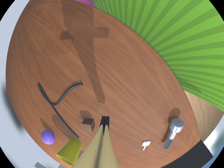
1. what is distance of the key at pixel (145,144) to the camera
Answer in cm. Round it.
Depth: 18cm.
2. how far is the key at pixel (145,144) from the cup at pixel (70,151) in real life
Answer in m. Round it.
The distance is about 0.22m.
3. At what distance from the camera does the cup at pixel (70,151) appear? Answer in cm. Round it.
That's 15cm.
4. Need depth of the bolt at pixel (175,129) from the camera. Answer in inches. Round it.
It's roughly 5in from the lens.
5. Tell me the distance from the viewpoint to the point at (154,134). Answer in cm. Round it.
Roughly 17cm.
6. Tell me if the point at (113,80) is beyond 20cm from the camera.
no
